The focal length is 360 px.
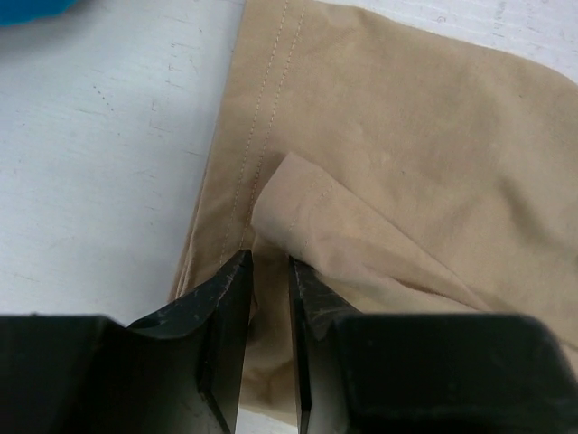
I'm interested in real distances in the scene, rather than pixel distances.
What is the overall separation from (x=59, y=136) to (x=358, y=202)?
133 mm

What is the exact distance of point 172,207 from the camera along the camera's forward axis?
15.8cm

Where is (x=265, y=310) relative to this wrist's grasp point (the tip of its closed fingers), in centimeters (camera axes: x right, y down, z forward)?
(-0.2, 2.2, 0.2)

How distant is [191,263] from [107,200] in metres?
0.048

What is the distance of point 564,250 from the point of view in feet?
0.482

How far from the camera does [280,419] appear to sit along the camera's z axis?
0.533ft

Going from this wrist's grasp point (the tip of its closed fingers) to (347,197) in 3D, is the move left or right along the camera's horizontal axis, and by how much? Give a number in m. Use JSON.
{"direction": "right", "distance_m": 0.032}

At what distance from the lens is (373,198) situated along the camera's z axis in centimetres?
14.8

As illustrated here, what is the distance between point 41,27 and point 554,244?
0.769 feet

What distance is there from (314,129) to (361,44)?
0.130ft

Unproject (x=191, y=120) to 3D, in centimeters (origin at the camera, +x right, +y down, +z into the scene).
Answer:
(-3.9, -4.3, 15.3)

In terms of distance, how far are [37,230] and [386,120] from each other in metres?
0.162

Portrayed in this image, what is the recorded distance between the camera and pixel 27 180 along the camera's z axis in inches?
6.19

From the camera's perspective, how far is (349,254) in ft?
0.471

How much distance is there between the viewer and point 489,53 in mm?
144

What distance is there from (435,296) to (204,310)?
103 millimetres

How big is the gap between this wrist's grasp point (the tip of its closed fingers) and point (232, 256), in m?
0.016

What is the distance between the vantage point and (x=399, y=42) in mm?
144

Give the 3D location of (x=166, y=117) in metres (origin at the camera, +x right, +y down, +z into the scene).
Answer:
(-0.050, -0.044, 0.152)

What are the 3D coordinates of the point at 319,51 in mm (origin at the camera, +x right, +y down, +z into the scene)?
(15, -69, 145)

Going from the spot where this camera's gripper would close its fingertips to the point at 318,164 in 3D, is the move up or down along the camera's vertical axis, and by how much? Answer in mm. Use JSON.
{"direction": "up", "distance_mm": 40}

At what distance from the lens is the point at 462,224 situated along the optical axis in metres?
0.148
